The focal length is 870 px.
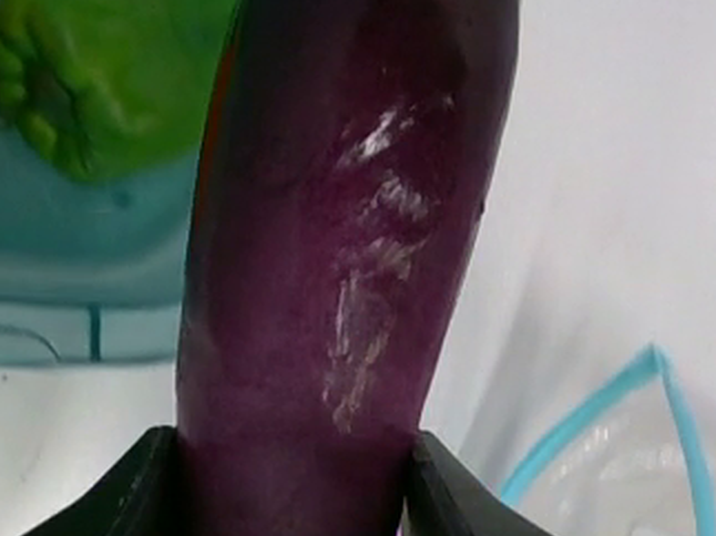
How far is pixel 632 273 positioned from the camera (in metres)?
0.424

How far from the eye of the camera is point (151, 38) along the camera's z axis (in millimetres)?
263

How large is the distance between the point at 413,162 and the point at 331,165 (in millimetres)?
11

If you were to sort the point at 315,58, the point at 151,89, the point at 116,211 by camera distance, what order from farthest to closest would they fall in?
the point at 116,211
the point at 151,89
the point at 315,58

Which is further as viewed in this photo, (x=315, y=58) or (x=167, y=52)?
(x=167, y=52)

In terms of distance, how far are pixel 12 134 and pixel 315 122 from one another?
23.2cm

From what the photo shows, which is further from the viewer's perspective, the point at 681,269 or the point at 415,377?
the point at 681,269

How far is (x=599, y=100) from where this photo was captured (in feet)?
1.398

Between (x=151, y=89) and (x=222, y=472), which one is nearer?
(x=222, y=472)

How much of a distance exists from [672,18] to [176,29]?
28.4cm

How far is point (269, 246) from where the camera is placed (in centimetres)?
11.0

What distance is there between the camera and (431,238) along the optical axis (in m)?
0.115

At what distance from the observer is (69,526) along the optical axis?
0.096m

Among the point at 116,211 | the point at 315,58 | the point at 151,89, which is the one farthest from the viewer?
the point at 116,211

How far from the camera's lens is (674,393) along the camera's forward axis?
0.427 meters

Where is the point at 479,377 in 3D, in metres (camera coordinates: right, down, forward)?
(0.053, 0.049, 0.381)

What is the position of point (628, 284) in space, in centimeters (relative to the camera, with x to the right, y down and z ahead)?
(12.9, 0.9, 42.2)

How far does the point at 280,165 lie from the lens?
0.356ft

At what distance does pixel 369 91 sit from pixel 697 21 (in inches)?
15.96

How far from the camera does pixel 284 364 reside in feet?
0.369

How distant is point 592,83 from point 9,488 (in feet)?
1.034

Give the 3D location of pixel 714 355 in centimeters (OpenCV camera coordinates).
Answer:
(17.9, 4.5, 44.2)

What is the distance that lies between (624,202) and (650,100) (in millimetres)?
55
